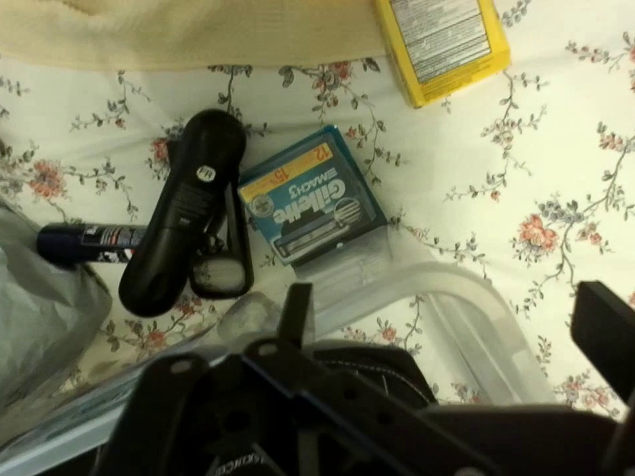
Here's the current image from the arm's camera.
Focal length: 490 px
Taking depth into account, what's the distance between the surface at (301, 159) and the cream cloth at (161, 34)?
Approximately 148 mm

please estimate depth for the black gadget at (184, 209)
Approximately 421 mm

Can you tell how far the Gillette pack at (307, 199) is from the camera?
Approximately 415 mm

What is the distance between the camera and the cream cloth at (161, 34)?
Approximately 401 mm

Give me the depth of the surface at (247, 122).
Approximately 439 mm

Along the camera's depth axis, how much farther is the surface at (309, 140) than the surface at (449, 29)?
Approximately 57 mm

